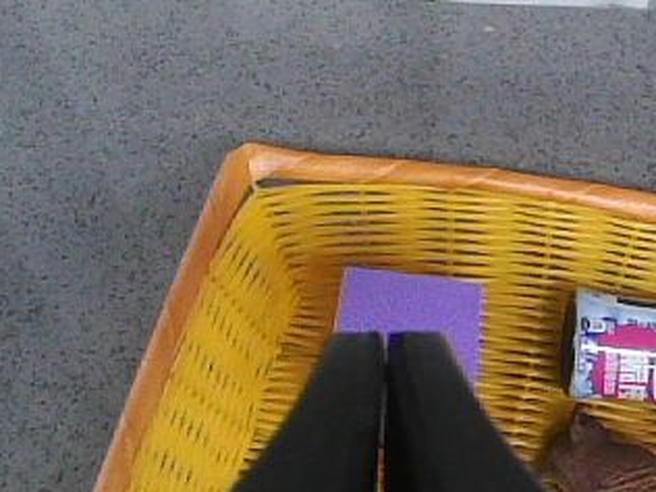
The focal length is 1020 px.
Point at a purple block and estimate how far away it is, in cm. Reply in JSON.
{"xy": [383, 302], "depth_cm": 42.7}
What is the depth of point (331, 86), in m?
0.577
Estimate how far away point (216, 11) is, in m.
0.613
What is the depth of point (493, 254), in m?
0.480
